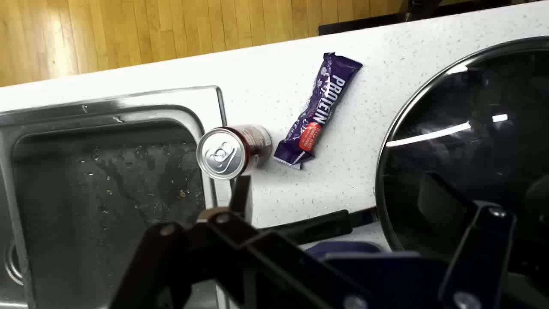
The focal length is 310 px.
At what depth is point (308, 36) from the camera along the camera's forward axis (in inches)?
48.28

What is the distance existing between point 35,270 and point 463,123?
73.7cm

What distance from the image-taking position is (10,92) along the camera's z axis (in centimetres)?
51.3

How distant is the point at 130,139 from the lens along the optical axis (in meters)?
0.598

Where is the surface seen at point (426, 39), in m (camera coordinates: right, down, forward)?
(0.169, -0.126, 0.356)

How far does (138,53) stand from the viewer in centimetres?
140.2

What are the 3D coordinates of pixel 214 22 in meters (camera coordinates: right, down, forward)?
(-0.263, -0.537, 1.306)

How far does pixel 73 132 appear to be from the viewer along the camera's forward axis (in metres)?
0.516

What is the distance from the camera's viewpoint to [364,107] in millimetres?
381

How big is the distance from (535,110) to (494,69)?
6.4 centimetres

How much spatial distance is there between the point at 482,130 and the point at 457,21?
0.124 meters

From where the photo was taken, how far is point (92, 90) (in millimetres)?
472

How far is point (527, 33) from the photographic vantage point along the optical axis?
333 millimetres

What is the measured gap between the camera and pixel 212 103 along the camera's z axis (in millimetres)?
425

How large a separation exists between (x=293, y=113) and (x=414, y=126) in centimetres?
14.4

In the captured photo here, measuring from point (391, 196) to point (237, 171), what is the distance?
0.182m

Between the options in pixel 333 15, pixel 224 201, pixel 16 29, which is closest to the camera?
pixel 224 201

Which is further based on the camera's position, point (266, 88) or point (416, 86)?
point (266, 88)

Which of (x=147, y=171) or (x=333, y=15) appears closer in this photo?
(x=147, y=171)

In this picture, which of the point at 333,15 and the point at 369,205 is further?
the point at 333,15

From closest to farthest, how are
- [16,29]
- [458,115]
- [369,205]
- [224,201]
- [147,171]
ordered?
1. [458,115]
2. [369,205]
3. [224,201]
4. [147,171]
5. [16,29]

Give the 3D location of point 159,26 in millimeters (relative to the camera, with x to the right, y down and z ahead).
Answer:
(-511, -541, 1361)

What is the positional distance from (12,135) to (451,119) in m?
0.670
